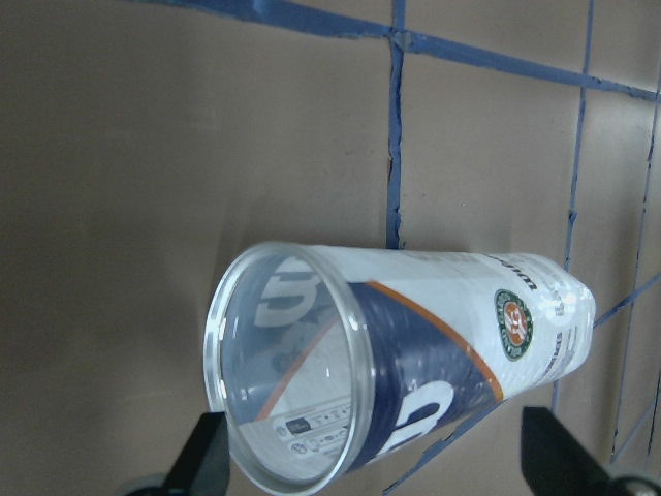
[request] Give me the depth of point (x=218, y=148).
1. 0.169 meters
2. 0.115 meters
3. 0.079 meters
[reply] 1
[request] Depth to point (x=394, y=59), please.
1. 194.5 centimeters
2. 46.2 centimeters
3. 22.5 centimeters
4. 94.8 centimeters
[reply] 3
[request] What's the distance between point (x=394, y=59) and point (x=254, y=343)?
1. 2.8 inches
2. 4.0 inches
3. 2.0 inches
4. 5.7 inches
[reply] 4
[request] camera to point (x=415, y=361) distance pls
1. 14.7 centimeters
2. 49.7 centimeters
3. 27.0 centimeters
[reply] 1
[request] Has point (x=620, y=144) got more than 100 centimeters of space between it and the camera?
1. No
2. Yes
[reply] 1
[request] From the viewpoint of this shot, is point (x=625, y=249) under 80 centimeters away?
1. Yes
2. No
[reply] 1
